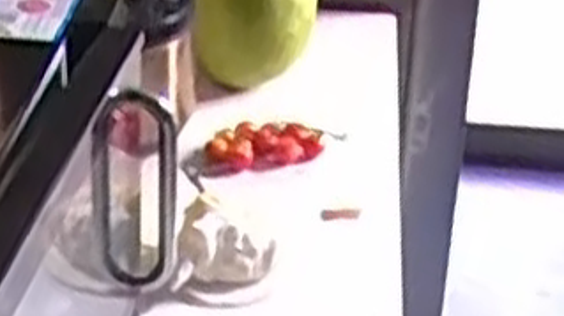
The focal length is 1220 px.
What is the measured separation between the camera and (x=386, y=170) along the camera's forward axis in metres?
1.276

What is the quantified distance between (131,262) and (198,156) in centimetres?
28.7

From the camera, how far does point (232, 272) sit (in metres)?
1.056

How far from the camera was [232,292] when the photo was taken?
3.454ft

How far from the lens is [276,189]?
3.969ft

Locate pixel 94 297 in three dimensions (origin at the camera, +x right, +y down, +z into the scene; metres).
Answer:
(-0.159, 0.118, 1.025)

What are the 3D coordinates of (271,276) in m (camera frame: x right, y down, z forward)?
(-0.009, 0.104, 1.068)

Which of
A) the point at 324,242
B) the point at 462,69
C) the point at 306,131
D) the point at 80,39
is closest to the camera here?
the point at 80,39

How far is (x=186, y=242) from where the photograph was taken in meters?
1.061

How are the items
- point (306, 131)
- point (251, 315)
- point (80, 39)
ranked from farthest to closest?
point (306, 131), point (251, 315), point (80, 39)

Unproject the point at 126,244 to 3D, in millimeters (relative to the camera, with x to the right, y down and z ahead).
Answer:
(-128, 71, 1001)

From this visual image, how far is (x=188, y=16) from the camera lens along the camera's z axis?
1203 mm

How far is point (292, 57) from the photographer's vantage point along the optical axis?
137.6cm

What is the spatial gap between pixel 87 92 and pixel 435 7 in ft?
2.717

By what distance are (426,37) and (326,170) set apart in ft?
1.462

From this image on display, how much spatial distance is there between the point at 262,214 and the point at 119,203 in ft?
0.492

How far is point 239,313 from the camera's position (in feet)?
3.444

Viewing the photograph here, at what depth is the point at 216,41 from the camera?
142.1cm

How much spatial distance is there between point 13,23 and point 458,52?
914mm

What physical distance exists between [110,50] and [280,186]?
0.390 m

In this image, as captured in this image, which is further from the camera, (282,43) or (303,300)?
(282,43)

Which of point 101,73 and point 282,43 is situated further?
point 282,43

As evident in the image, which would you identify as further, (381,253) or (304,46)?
(304,46)
